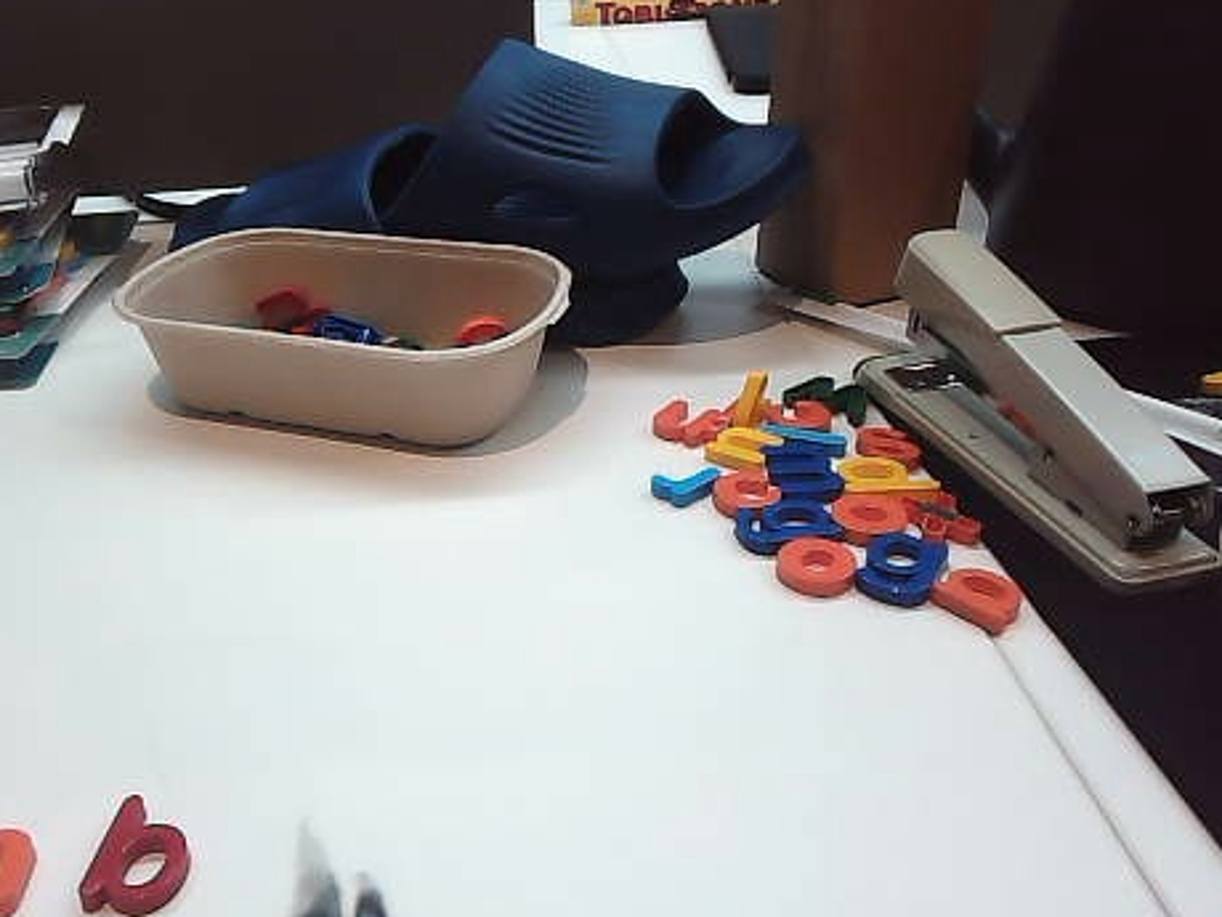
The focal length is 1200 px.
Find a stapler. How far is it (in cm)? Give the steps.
Location: (992, 386)
Edges: (898, 293), (1200, 577)
Size in pixels = sqrt((1200 - 898)^2 + (577 - 293)^2) = 415 px
Real size ≈ 15.0 cm
Distance from the camera = focal length * real size / size in pixels = 1200 * 15.0 / 415 = 43.4 cm
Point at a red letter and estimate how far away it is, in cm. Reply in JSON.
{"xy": [131, 838], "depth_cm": 30.1}
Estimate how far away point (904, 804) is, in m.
0.300
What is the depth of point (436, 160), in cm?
53.0
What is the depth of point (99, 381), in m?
0.547
